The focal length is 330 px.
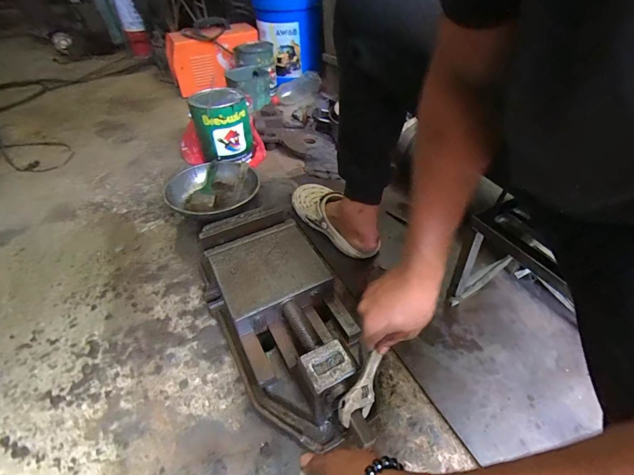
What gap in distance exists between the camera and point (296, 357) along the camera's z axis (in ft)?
1.676

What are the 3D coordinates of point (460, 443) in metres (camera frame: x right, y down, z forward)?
(0.208, 0.299, 0.485)

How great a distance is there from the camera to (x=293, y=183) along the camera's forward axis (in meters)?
0.979

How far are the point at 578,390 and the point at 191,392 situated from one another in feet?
2.045

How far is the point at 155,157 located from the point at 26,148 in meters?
0.638

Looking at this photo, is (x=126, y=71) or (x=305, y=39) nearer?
(x=305, y=39)

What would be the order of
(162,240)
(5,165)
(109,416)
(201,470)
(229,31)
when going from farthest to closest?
(229,31), (5,165), (162,240), (109,416), (201,470)

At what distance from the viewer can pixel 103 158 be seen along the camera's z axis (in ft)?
4.063

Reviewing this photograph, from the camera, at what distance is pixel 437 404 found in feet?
1.715

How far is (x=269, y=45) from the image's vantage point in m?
1.474

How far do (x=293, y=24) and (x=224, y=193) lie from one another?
95.9 cm

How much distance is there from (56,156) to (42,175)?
0.528ft

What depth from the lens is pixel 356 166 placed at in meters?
0.620

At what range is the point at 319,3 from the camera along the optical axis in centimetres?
141.5

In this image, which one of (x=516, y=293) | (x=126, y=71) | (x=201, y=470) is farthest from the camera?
(x=126, y=71)

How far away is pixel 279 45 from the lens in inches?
59.04

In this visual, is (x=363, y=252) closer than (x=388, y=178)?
No

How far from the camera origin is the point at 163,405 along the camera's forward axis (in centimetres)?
54.4

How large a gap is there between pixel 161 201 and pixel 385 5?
785mm

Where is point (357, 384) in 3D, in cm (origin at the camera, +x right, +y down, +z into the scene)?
(5.1, 18.5, 42.2)

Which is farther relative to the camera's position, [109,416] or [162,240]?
[162,240]

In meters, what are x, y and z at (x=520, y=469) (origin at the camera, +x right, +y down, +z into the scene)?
(0.117, 0.133, 0.192)

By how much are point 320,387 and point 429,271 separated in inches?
8.13
